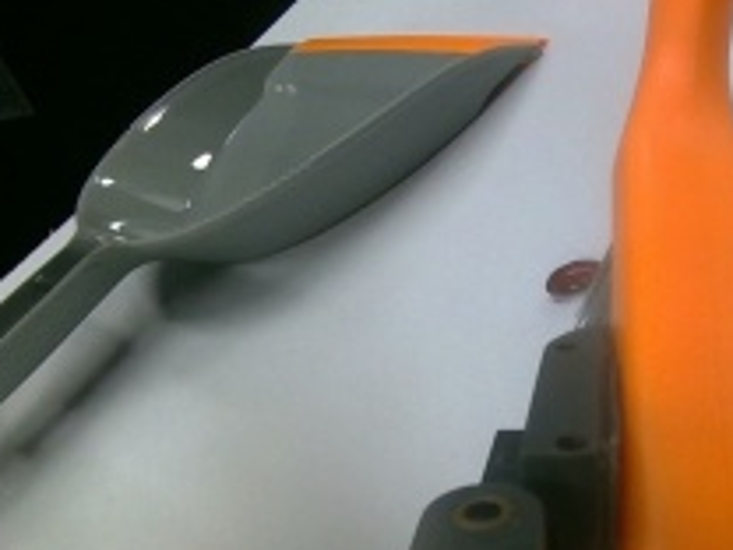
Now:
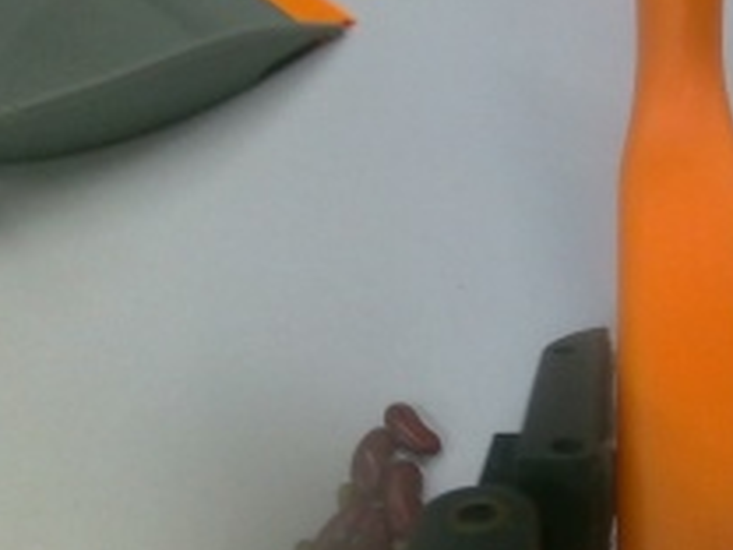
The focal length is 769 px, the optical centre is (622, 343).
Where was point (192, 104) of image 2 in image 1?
[418, 143]
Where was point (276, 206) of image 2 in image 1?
[524, 181]
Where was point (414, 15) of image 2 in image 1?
[583, 15]
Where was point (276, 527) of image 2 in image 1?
hidden
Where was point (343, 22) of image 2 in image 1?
[524, 43]
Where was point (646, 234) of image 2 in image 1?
moved
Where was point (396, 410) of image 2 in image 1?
hidden
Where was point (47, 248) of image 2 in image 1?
[333, 291]
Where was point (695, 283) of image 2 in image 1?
moved
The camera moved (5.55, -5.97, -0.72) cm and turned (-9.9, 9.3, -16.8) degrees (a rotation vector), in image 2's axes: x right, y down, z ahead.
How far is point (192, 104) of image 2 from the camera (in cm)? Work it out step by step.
In image 1: (418, 143)
Lens distortion: small
With the camera's turn undone = (418, 143) rotated by (9.9, -9.3, 16.8) degrees = (356, -100)
Shift in y = -100 - 104 = -204 px
Pixels from centre = -100 - 343 = -443 px
Depth = (focal length * move down - pixels from centre * move ahead) / shift = (769 * (-5.97) - (-443) * (-0.72)) / (-204) = (-4590.93 - 318.96) / (-204) = -4909.89 / (-204) = 24.1 cm
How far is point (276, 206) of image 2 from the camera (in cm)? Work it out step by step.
In image 1: (524, 181)
Lens distortion: small
With the camera's turn undone = (524, 181) rotated by (9.9, -9.3, 16.8) degrees = (462, -13)
Shift in y = -13 - 206 = -219 px
Pixels from centre = -13 - 343 = -356 px
Depth = (focal length * move down - pixels from centre * move ahead) / shift = (769 * (-5.97) - (-356) * (-0.72)) / (-219) = (-4590.93 - 256.32) / (-219) = -4847.25 / (-219) = 22.1 cm
